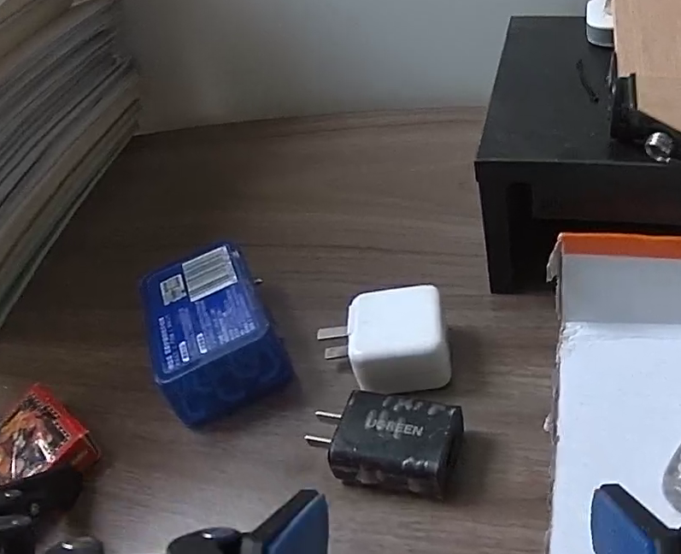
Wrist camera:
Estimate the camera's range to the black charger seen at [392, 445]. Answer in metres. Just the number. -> 0.227
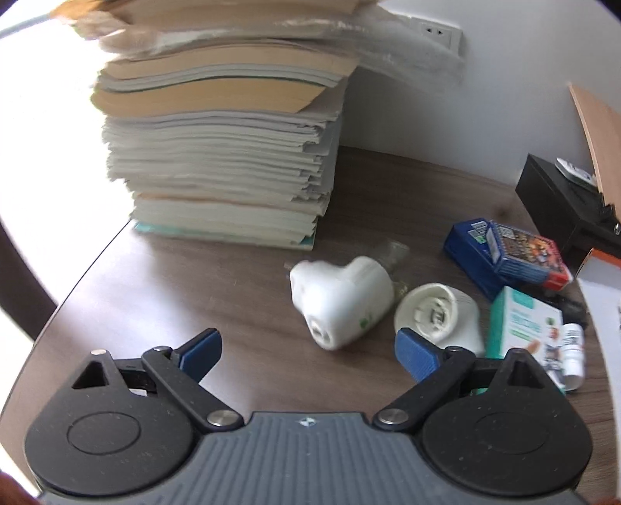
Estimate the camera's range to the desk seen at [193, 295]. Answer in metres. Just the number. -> 0.236
